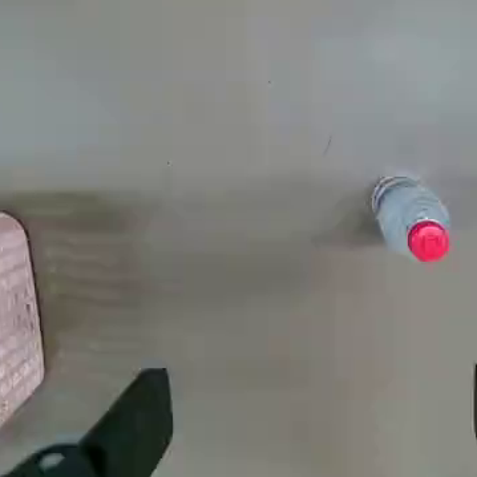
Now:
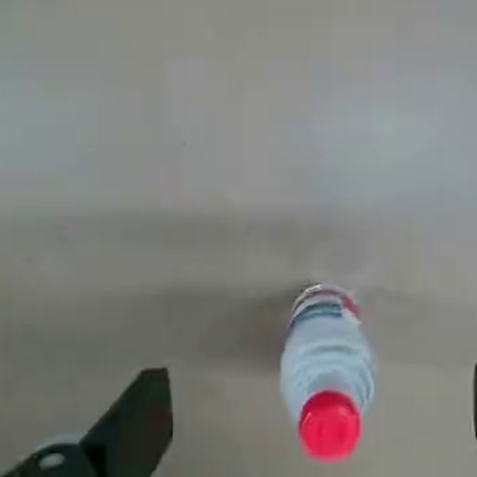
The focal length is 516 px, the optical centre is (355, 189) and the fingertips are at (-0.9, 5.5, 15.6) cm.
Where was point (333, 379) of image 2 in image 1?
[424, 214]
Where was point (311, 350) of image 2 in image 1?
[402, 203]
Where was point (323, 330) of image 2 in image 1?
[407, 193]
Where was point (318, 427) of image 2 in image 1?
[421, 240]
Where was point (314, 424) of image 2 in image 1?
[418, 238]
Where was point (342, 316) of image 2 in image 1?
[416, 188]
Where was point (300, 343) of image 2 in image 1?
[392, 204]
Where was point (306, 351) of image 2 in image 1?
[399, 205]
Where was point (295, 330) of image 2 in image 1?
[384, 200]
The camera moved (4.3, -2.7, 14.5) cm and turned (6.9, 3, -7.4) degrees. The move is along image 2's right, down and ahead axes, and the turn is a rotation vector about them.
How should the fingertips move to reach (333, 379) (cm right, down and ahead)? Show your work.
Match in image 1: (424, 214)
Lens distortion: small
Without the rotation = (424, 214) rotated by (-6.9, -3, 7.4) degrees = (390, 284)
Disparity in y = 284 - 379 = -95 px
Pixels from centre = 284 - 189 = 95 px
Depth = (focal length * move down - pixels from centre * move ahead) / disparity = (516 * (-2.7) - 95 * 14.5) / (-95) = (-1393.2 - 1377.5) / (-95) = -2770.7 / (-95) = 29.2 cm
Right of the camera = (x - centre x) * depth / focal length = (333 - 355) * 29.2 / 516 = -1.2 cm
Down from the camera = (y - centre y) * depth / focal length = (379 - 189) * 29.2 / 516 = 10.8 cm
From the fingertips = (right, down, depth) - fingertips = (-1.2, 10.8, 29.2) - (-0.9, 5.5, 15.6) = (-0.3, 5.3, 13.6) cm
Between the fingers? no
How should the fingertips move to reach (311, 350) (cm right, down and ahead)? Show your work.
Match in image 1: (402, 203)
Lens distortion: small
Without the rotation = (402, 203) rotated by (-6.9, -3, 7.4) degrees = (369, 270)
Disparity in y = 270 - 350 = -80 px
Pixels from centre = 270 - 189 = 81 px
Depth = (focal length * move down - pixels from centre * move ahead) / disparity = (516 * (-2.7) - 81 * 14.5) / (-80) = (-1393.2 - 1174.5) / (-80) = -2567.7 / (-80) = 32.1 cm
Right of the camera = (x - centre x) * depth / focal length = (311 - 355) * 32.1 / 516 = -2.7 cm
Down from the camera = (y - centre y) * depth / focal length = (350 - 189) * 32.1 / 516 = 10.0 cm
From the fingertips = (right, down, depth) - fingertips = (-2.7, 10.0, 32.1) - (-0.9, 5.5, 15.6) = (-1.8, 4.5, 16.5) cm
Between the fingers? no
